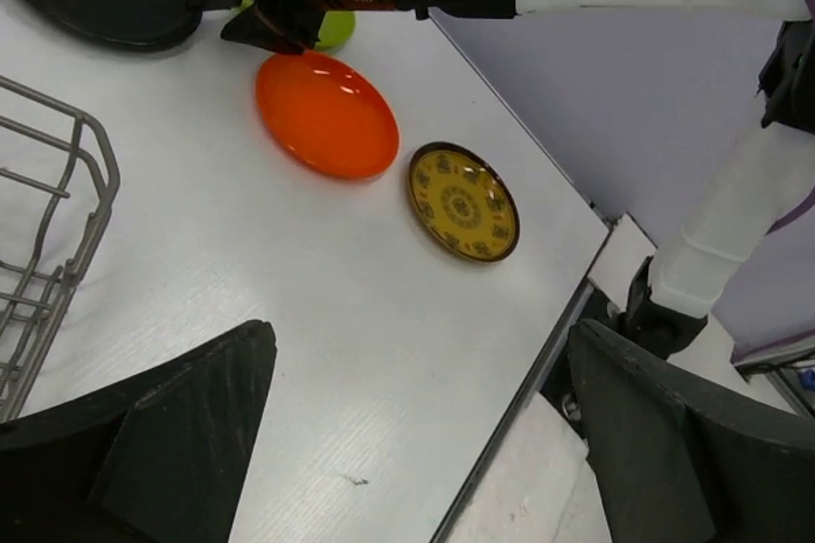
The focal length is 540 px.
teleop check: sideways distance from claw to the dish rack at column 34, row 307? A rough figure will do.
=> Left: 232 millimetres.
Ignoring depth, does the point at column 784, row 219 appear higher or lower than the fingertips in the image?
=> Higher.
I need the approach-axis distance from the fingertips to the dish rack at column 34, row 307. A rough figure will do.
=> 97 millimetres.
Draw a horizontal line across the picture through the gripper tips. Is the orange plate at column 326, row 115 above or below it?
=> Above.
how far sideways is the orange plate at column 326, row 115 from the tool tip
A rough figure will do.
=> Left: 107 millimetres.
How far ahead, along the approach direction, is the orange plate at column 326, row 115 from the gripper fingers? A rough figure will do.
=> 368 millimetres.
